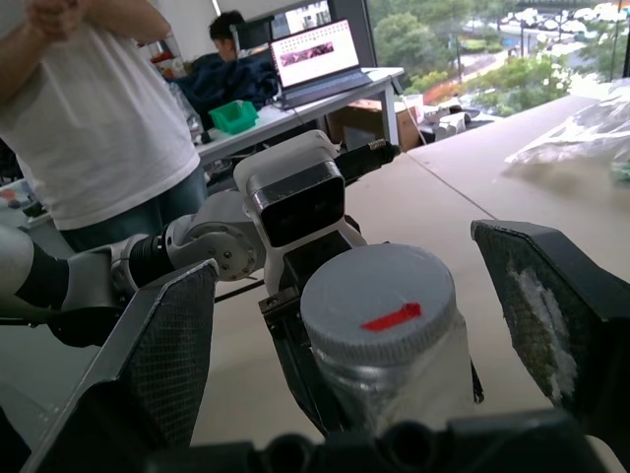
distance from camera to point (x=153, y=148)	888 millimetres
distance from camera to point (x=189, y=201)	955 millimetres
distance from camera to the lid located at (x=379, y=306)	95 millimetres
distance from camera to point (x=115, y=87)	842 millimetres
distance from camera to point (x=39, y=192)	843 millimetres
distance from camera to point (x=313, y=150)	175 millimetres
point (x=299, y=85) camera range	1428 millimetres
